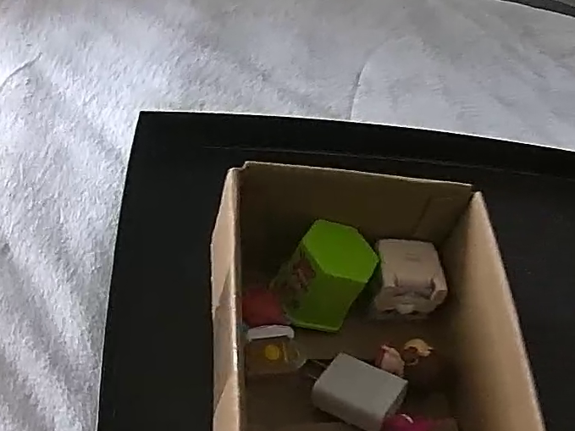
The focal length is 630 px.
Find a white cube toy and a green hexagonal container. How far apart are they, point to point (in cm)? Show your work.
White cube toy: at (410, 279), depth ~ 39.6 cm
Green hexagonal container: at (329, 274), depth ~ 36.9 cm
Difference in the image plane ~ 5.1 cm
Depth difference = 39.6 - 36.9 = 2.7 cm
Straight-line distance = sqrt(difference in the image plane**2 + depth difference**2) = sqrt(5.1**2 + 2.7**2) = 5.8 cm
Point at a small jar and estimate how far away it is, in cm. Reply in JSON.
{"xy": [272, 350], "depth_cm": 37.1}
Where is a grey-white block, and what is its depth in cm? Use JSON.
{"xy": [359, 393], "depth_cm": 36.8}
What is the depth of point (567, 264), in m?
0.505
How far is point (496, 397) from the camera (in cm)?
34.5
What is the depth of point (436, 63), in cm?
65.1
